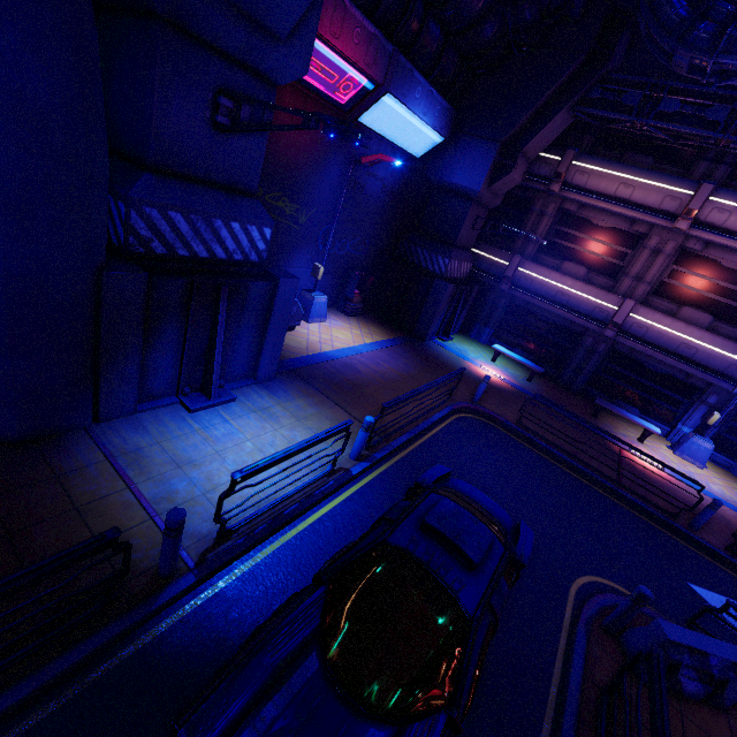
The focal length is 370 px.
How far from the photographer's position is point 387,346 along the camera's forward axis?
14.7 m

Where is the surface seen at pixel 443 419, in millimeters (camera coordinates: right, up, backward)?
(2320, -1576, -11336)

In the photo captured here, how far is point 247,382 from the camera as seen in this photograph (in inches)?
354

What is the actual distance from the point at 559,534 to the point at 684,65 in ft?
37.6

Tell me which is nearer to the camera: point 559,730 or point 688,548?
point 559,730

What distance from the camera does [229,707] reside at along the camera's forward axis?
10.2 ft

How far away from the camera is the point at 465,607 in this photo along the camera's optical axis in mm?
4078

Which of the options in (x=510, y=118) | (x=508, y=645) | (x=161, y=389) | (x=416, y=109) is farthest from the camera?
(x=510, y=118)

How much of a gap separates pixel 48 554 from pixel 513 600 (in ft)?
22.7

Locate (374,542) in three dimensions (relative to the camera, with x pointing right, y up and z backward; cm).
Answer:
(8, -214, -451)

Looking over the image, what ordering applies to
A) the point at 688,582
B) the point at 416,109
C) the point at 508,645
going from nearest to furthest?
the point at 508,645
the point at 688,582
the point at 416,109

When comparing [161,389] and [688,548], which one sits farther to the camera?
[688,548]

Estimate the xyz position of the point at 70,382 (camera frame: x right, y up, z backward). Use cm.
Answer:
(-465, -23, -576)

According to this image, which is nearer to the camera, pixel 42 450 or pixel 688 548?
pixel 42 450

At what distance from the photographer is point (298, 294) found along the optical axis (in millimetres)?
14539

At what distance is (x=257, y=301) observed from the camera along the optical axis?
8102 mm

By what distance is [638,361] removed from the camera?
1664 cm

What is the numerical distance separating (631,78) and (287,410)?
51.3 ft

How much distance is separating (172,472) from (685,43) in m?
14.3

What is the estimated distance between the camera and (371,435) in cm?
827

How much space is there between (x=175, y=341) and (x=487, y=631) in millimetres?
6745

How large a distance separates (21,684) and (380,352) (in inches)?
456

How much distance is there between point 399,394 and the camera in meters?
11.4
